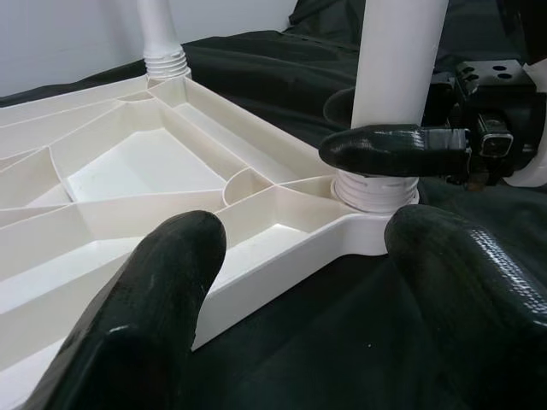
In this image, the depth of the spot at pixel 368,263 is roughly 15.9 centimetres.
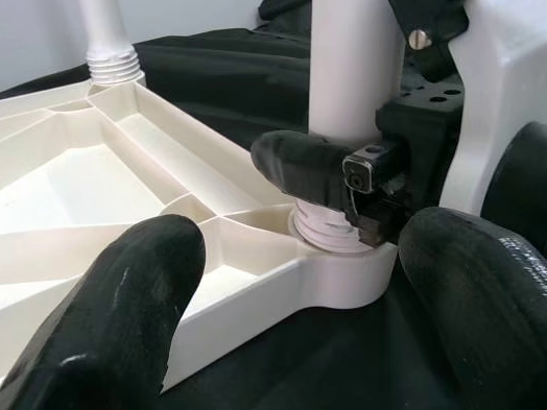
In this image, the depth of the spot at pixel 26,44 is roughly 48.6 centimetres.
